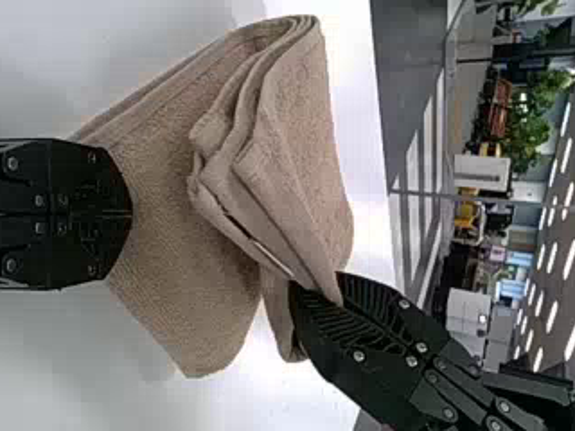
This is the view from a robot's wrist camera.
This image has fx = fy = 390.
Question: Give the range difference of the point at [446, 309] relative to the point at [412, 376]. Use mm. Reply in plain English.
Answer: My estimate is 7479 mm.

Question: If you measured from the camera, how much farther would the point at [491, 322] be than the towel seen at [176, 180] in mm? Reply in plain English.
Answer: My estimate is 7477 mm.

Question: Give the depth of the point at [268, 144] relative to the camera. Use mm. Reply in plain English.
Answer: It's about 163 mm away.

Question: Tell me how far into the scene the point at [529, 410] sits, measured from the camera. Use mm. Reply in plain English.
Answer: It's 187 mm away.

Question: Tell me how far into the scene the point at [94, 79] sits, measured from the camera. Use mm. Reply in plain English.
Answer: Somewhere near 181 mm.

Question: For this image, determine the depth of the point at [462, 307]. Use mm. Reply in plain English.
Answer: Roughly 7570 mm from the viewpoint.

